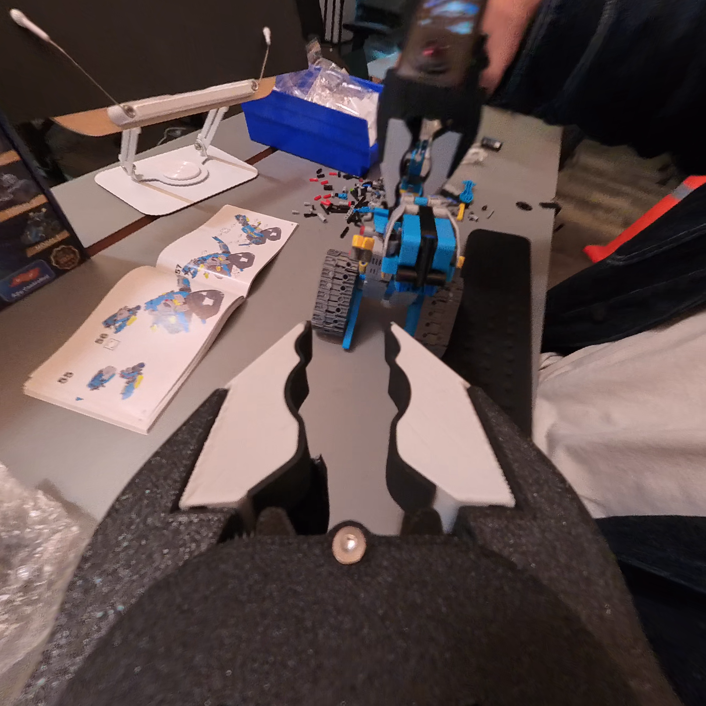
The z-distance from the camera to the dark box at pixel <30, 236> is 32 cm.
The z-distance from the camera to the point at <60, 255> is 35 cm.
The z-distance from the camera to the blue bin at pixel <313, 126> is 56 cm.
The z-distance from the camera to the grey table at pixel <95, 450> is 26 cm.
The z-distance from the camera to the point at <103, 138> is 180 cm.
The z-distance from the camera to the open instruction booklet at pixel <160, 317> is 33 cm.
